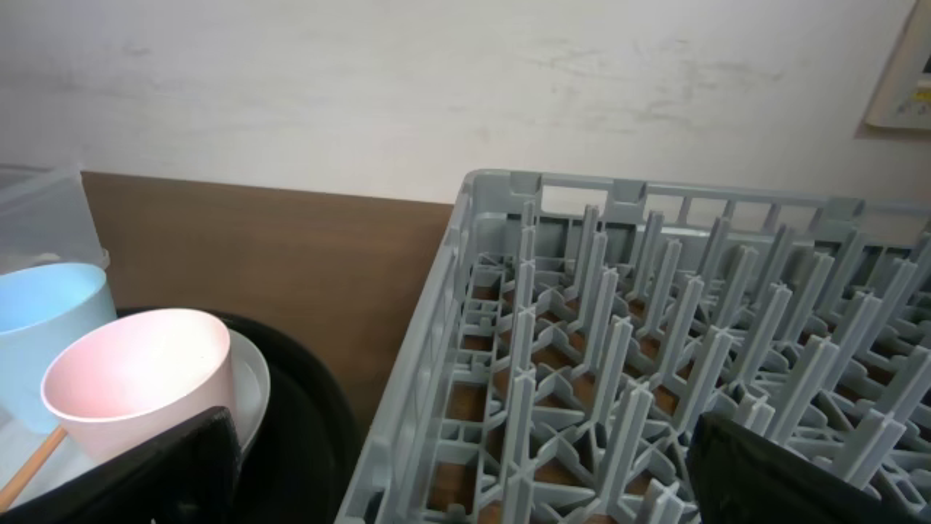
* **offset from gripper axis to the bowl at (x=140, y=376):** 17.8 centimeters left, 9.4 centimeters down
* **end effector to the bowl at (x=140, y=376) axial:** 13.5 centimeters
